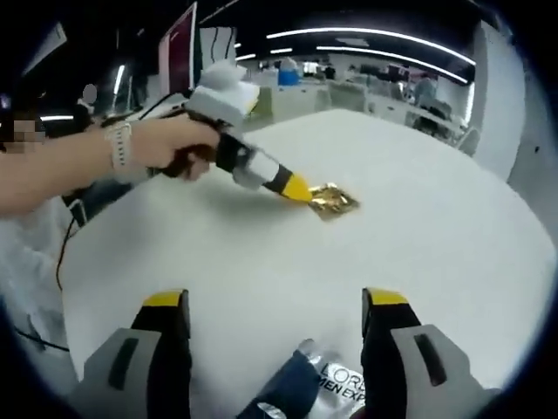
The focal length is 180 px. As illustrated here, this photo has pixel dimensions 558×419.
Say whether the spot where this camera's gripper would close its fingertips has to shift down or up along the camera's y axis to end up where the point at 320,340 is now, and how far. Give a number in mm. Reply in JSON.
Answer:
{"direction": "down", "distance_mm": 47}

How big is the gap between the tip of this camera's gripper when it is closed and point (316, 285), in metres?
0.040

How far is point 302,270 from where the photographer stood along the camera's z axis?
0.553 ft

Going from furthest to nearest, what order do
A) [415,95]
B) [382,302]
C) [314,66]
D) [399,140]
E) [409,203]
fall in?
1. [314,66]
2. [415,95]
3. [399,140]
4. [409,203]
5. [382,302]

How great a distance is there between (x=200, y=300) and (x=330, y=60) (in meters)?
5.591

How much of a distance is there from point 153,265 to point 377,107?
228.3cm

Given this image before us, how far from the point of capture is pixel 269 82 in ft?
8.120

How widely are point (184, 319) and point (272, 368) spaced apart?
77 millimetres

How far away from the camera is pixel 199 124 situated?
157mm

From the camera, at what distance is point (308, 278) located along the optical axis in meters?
0.161

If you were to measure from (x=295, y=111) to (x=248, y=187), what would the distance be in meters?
2.547

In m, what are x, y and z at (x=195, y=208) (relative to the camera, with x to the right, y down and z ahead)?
(-0.115, -0.003, 0.248)

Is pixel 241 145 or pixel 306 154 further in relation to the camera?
pixel 306 154

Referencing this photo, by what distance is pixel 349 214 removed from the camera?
22.3 cm

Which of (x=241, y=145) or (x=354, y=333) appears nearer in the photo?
(x=354, y=333)

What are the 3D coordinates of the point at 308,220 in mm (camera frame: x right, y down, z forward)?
(38, 12, 220)

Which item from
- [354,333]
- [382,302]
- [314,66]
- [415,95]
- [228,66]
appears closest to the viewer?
[382,302]

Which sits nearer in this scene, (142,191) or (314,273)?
(314,273)

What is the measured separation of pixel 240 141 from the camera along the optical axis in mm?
168

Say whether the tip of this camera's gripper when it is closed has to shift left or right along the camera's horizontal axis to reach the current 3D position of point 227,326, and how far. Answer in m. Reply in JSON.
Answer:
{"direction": "left", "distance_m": 0.051}

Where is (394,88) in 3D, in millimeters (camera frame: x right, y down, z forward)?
(2465, -2536, 2625)

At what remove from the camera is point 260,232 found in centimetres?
20.8

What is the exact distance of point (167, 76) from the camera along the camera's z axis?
14.22 inches

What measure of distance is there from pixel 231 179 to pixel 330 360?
28.5cm

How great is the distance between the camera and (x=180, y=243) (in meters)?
0.199

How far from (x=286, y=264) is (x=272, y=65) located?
17.930 ft

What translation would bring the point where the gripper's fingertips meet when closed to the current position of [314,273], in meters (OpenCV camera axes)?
(0.025, 0.004, 0.037)
